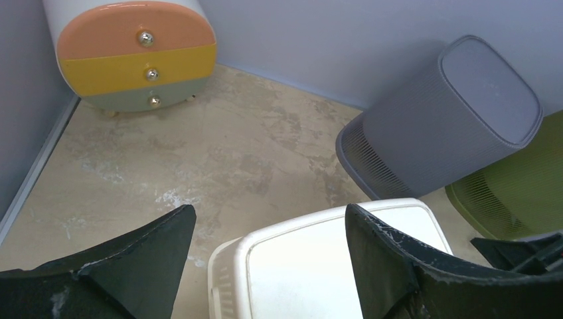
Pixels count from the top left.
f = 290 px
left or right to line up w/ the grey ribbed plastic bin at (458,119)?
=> right
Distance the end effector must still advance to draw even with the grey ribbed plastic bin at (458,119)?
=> about 27 centimeters
